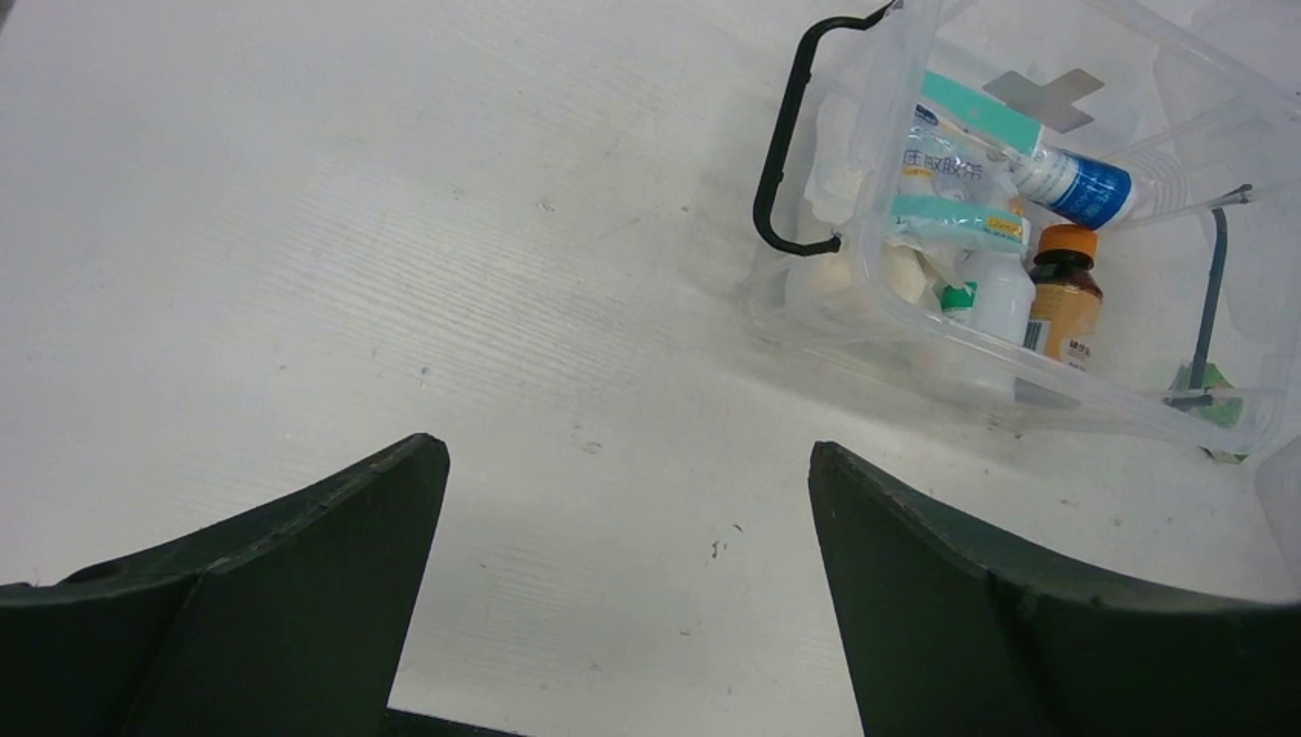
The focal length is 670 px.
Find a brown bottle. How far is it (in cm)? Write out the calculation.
Location: (1068, 295)
Endpoints: (1036, 294), (1102, 298)
Apparent span = √((1102 - 1036)² + (298 - 294)²) = 66 px
Real span ≈ 3.5 cm
Depth = focal length · real span / apparent span = 670 · 3.5 / 66 = 35.5 cm
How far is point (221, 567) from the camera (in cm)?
7.5
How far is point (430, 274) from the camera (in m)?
0.308
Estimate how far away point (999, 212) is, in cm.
30.4
